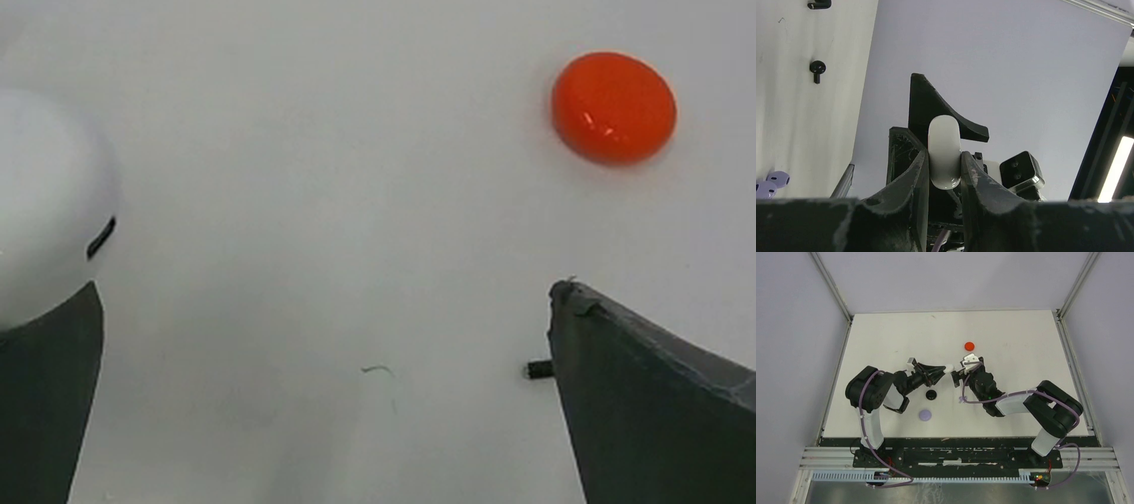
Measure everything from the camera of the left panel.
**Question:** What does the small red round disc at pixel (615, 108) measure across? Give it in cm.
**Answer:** The width of the small red round disc at pixel (615, 108) is 4.9 cm.

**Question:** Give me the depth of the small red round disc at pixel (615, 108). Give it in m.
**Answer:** The camera sees the small red round disc at pixel (615, 108) at a depth of 0.303 m.

